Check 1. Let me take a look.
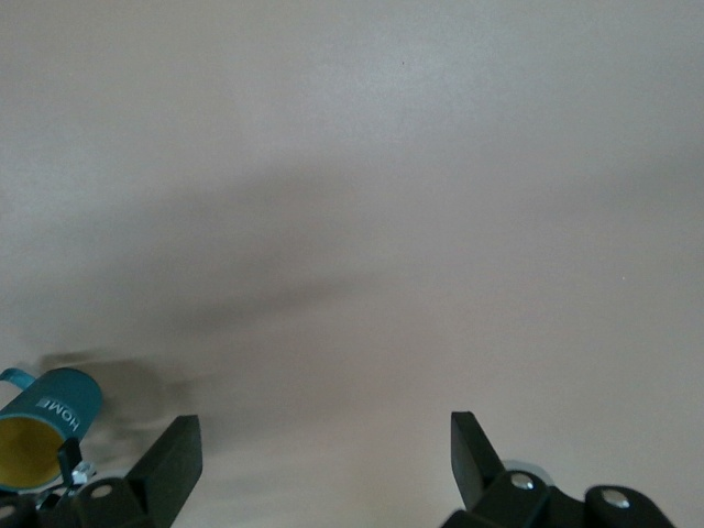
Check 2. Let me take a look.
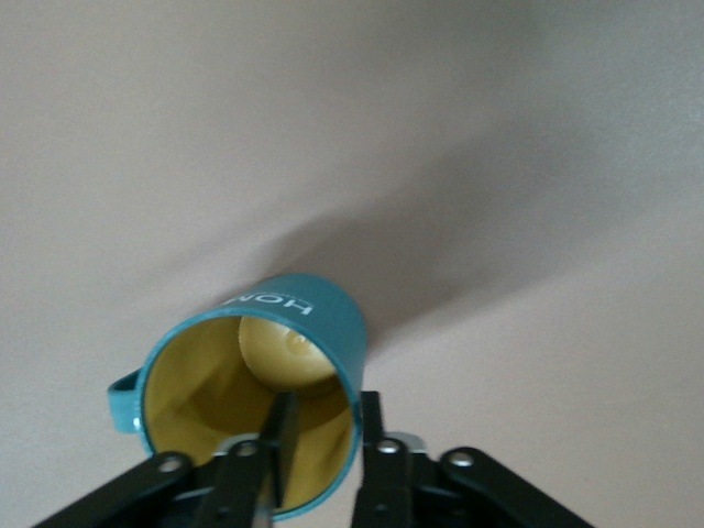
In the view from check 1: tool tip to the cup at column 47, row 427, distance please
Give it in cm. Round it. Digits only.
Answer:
39
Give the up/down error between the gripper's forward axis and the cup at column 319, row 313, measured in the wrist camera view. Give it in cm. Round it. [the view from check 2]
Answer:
4 up
